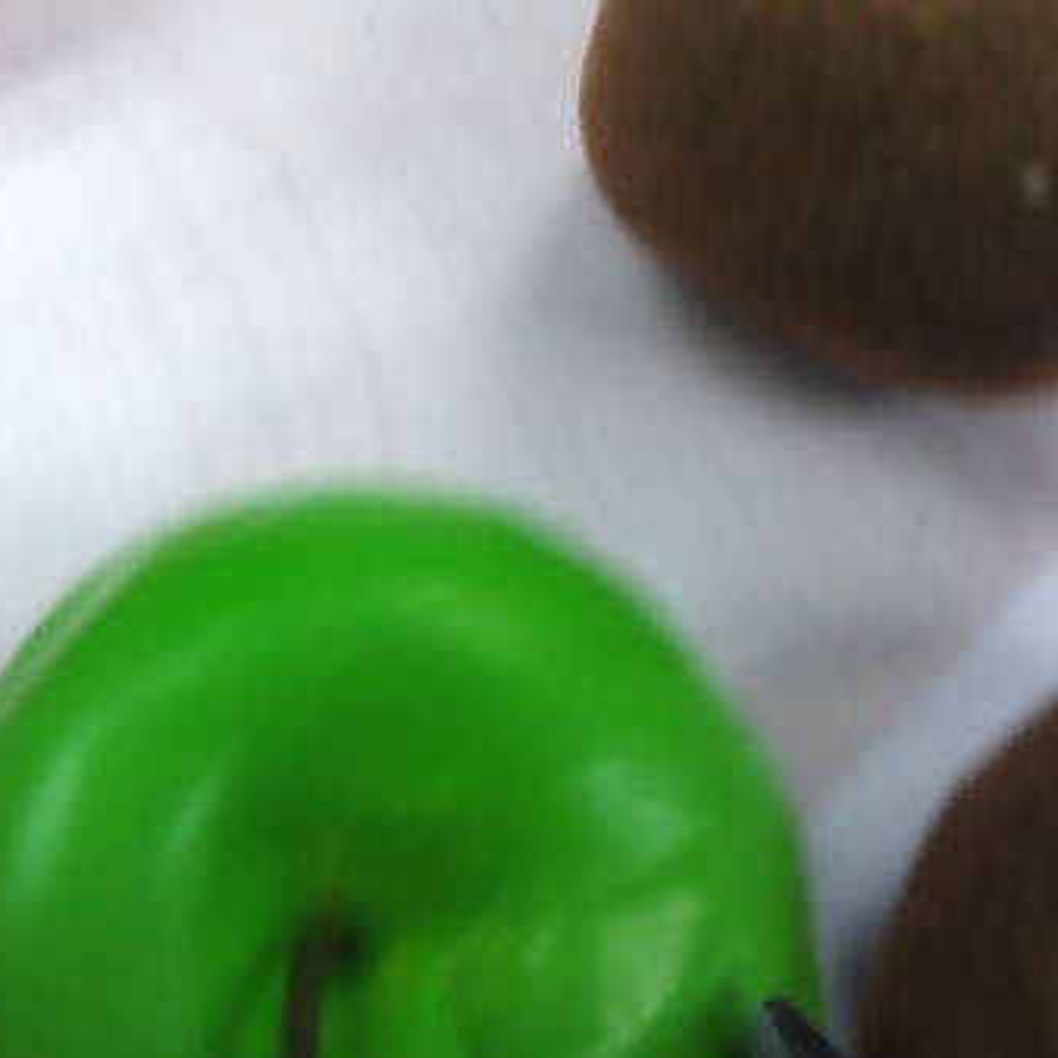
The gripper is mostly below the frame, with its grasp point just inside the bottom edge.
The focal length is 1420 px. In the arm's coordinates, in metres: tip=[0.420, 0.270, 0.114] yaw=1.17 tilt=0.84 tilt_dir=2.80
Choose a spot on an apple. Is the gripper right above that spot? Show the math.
Apple: pixel (358, 868)
Where the gripper would land: (203, 1018)
Offset right in the picture ~ 0.011 m
Offset up in the picture ~ 0.010 m
Picture right, in the arm's axes = (cos(yaw), sin(yaw)) = (cos(1.17), sin(1.17)) = (0.390, 0.921)
Picture up, in the arm's axes = (-sin(yaw), cos(yaw)) = (-0.921, 0.390)
Move = offset right * picture right + offset up * picture up = 0.011 * (0.390, 0.921) + 0.010 * (-0.921, 0.390) = (-0.005, 0.014) m
New position = tip + move = (0.420, 0.270) + (-0.005, 0.014) = (0.415, 0.284) m
Distance to move = sqrt((-0.005)**2 + 0.014**2) = 0.015 m
Lined up (within 0.02 m)? 0.015 < 0.02, so yes
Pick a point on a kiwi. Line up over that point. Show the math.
Kiwi: pixel (946, 82)
Where the gripper would land: (203, 1018)
Offset right in the picture ~ 0.064 m
Offset up in the picture ~ 0.082 m
Picture right, in the arm's axes = (cos(yaw), sin(yaw)) = (cos(1.17), sin(1.17)) = (0.390, 0.921)
Picture up, in the arm's axes = (-sin(yaw), cos(yaw)) = (-0.921, 0.390)
Move = offset right * picture right + offset up * picture up = 0.064 * (0.390, 0.921) + 0.082 * (-0.921, 0.390) = (-0.051, 0.091) m
New position = tip + move = (0.420, 0.270) + (-0.051, 0.091) = (0.369, 0.361) m
Distance to move = sqrt((-0.051)**2 + 0.091**2) = 0.104 m
Lined up to begin with (within 0.02 m)? 0.104 >= 0.02, so no
